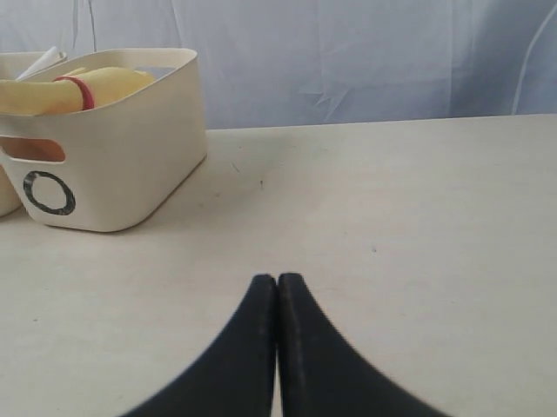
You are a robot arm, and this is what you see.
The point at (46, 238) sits 46.7 cm from the camera.
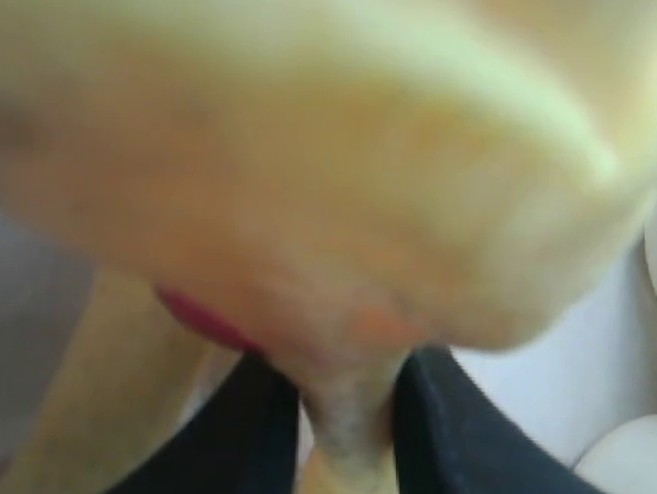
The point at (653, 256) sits 23.2 cm from the camera.
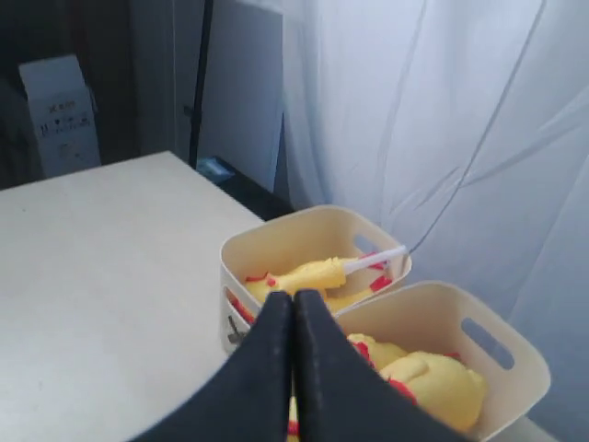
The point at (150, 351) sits 60.6 cm from the camera.
